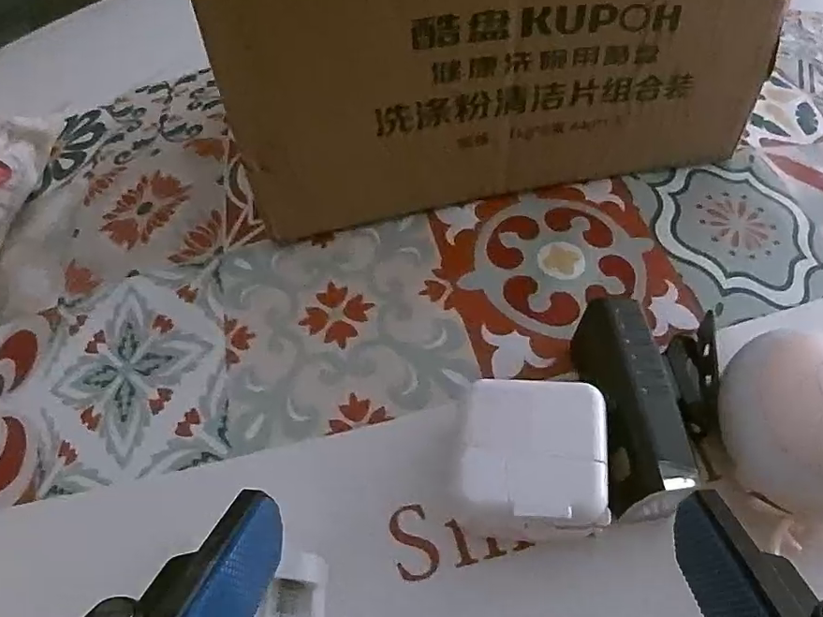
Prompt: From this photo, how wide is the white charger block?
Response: roughly 0.042 meters

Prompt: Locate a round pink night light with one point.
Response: (x=808, y=448)

